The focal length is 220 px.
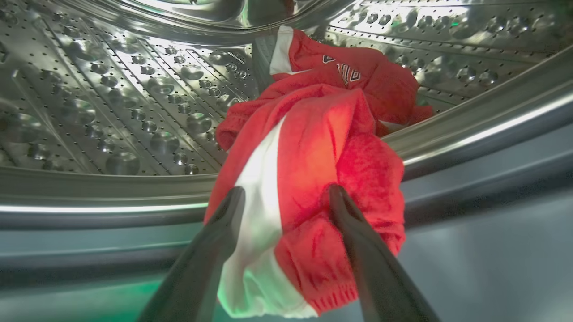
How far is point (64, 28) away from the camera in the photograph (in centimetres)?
23.6

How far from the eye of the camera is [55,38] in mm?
228

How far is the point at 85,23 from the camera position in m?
0.251

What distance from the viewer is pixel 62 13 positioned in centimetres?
23.8

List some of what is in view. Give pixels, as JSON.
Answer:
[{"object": "steel drum", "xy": [112, 90]}]

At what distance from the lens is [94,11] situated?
25.7cm

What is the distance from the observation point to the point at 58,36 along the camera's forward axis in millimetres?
231
